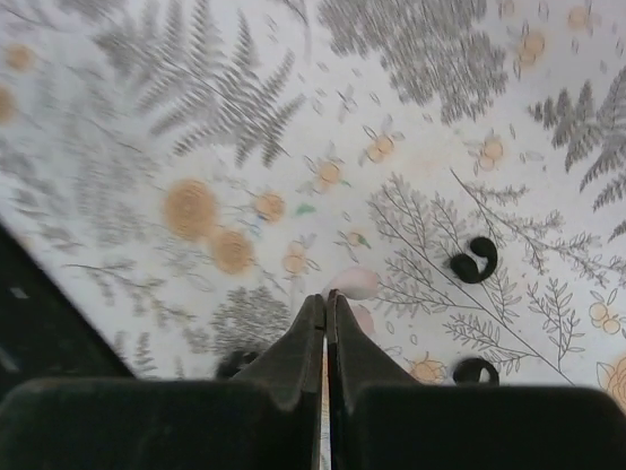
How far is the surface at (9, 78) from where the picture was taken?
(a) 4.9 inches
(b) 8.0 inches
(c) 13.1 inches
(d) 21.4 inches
c
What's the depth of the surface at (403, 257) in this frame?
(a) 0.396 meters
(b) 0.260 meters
b
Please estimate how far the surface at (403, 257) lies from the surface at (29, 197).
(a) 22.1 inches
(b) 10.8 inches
b
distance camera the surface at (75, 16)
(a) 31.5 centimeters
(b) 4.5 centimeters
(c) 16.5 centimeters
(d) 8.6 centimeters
a
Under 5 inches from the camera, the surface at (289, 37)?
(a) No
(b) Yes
a
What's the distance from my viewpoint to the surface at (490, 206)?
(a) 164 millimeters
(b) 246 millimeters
b
